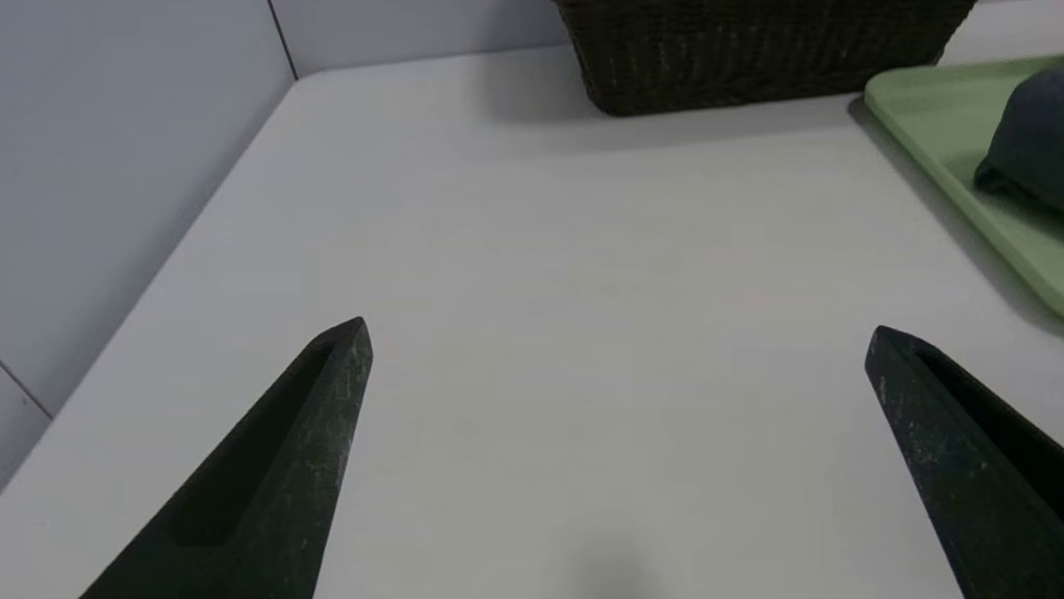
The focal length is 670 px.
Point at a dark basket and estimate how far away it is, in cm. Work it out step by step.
Pixel: (688, 46)
Endpoints: (575, 48), (942, 48)
Size in pixels = 942 - 575 = 367 px
Real size: about 23.8 cm
Distance = focal length * real size / size in pixels = 670 * 23.8 / 367 = 43.4 cm
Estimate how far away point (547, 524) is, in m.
0.227
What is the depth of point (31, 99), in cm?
30.7
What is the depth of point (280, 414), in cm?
9.5
